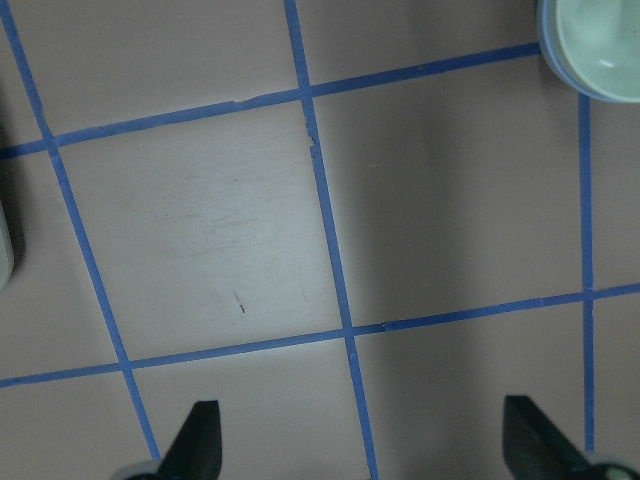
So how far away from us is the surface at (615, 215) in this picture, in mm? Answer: 433mm
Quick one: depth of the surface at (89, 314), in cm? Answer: 48cm
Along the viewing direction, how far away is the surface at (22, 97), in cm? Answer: 41cm
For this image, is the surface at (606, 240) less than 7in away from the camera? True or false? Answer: False
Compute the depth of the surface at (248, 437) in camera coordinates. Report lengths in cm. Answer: 52cm
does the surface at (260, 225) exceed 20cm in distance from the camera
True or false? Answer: True
